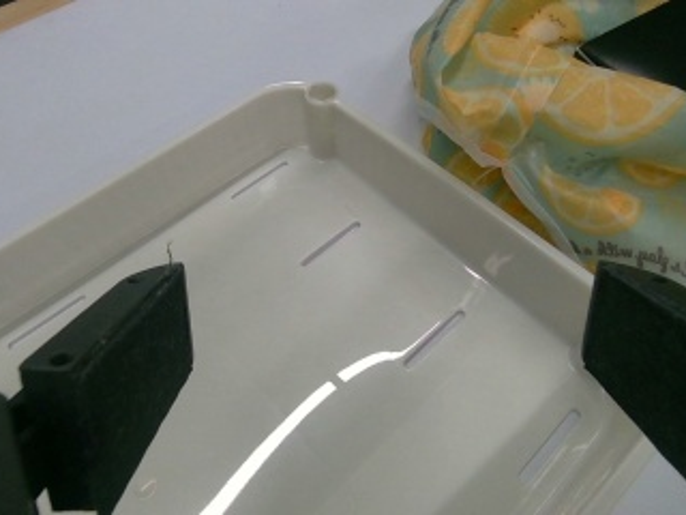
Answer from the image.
Q1. What distance is the spot at (472,114) from the camera at? No need to be exact.
A1. 0.17 m.

Q2. What's the range from the camera to the spot at (556,76)? No need to be exact.
A2. 0.16 m.

Q3. Depth reading at the spot at (408,310)? No need to be exact.
A3. 0.19 m.

Q4. Is the spot at (522,200) more distant from the camera than 0.09 m?
A4. Yep.

Q5. How far would I have to move to get from the spot at (416,305) to the spot at (522,200) in a straight line? No need to be exact.
A5. 0.06 m.

Q6. I want to know how far the spot at (416,305) is from the camera. No need to be exact.
A6. 0.19 m.

Q7. How much distance separates the camera from the spot at (316,344)? No need to be exact.
A7. 0.19 m.

